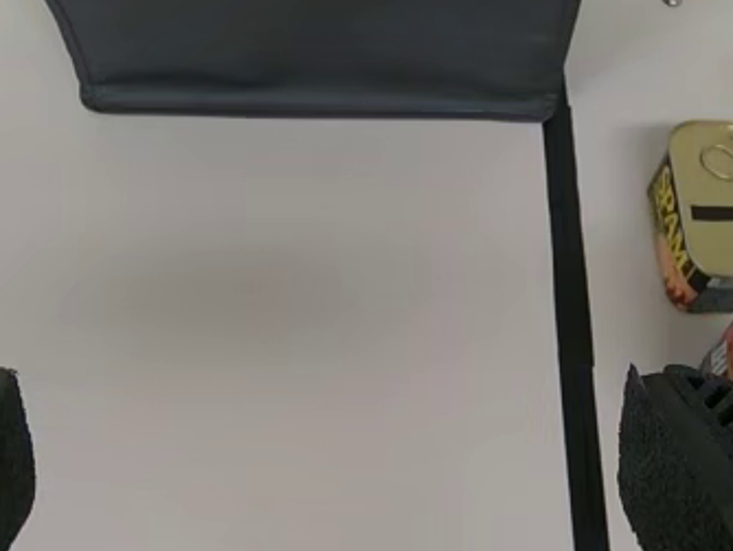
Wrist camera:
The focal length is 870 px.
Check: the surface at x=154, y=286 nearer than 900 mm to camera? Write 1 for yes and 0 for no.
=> 1
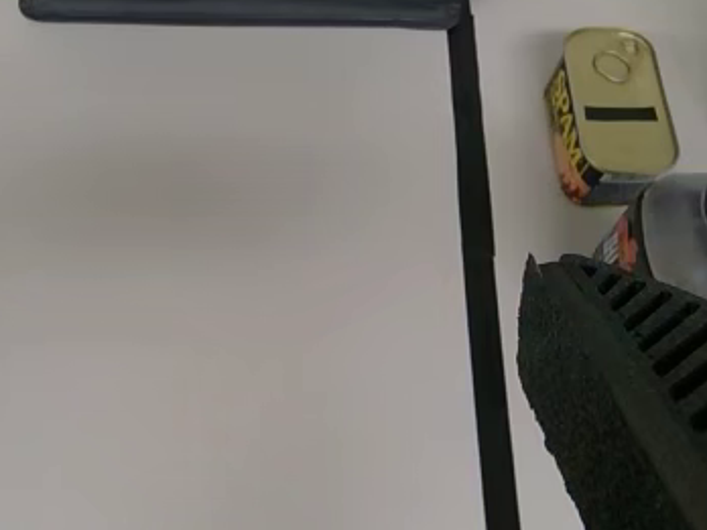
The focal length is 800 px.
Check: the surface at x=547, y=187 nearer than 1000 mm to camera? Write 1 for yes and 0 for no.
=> 1
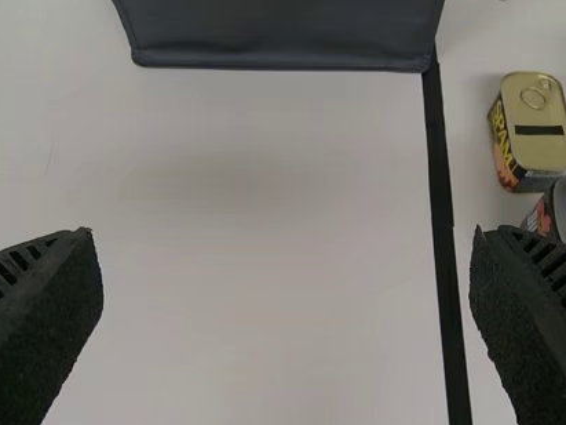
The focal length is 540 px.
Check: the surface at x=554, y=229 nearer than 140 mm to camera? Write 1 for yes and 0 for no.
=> 0
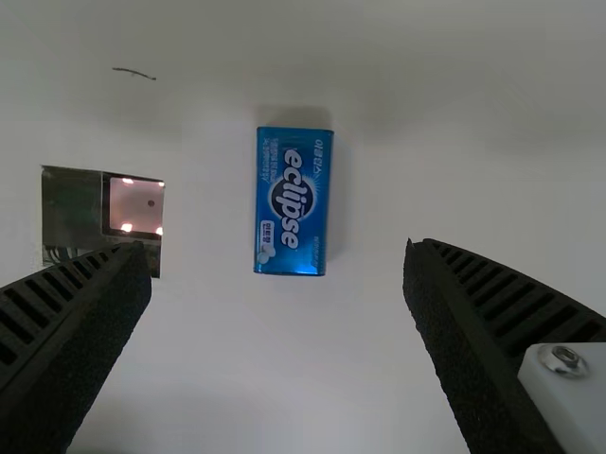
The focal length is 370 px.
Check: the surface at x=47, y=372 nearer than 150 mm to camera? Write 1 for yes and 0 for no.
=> 1
